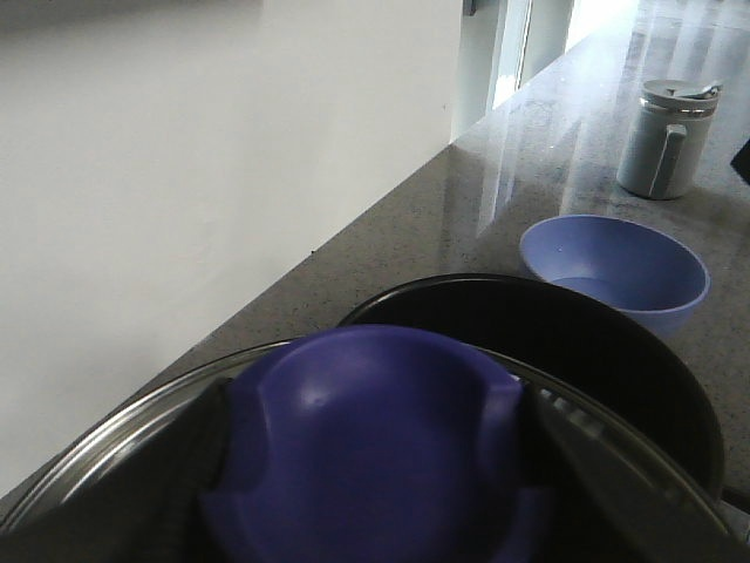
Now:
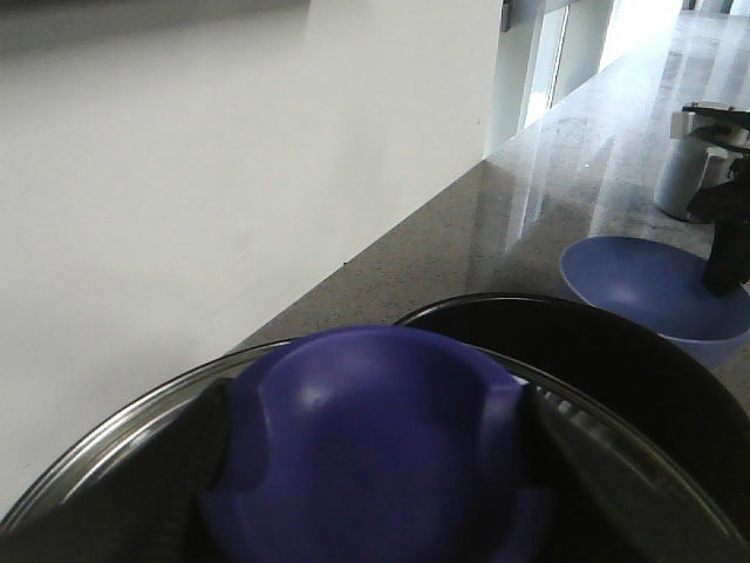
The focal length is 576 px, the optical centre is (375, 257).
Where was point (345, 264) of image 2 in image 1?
[313, 253]
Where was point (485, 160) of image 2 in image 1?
[452, 144]
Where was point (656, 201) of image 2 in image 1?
[619, 179]
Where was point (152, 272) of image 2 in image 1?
[111, 268]
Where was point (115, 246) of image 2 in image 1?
[69, 242]
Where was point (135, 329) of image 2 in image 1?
[95, 326]
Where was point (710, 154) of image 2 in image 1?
[670, 131]
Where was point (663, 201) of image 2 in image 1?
[626, 179]
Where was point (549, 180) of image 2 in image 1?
[516, 162]
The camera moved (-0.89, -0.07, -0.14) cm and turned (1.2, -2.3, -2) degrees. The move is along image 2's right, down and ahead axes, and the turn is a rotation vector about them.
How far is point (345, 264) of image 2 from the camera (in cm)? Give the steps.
Match in image 1: (313, 253)
Lens distortion: small
Without the rotation = (313, 253) rotated by (-1.2, 2.3, 2) degrees = (336, 263)
Shift in x = 336 − 345 = -9 px, too small to triangulate
Estimated depth ≈ 59.7 cm
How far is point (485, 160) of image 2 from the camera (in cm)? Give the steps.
Match in image 1: (452, 144)
Lens distortion: small
Without the rotation = (452, 144) rotated by (-1.2, 2.3, 2) degrees = (479, 159)
Shift in x = 479 − 485 = -6 px, too small to triangulate
Estimated depth ≈ 84.6 cm
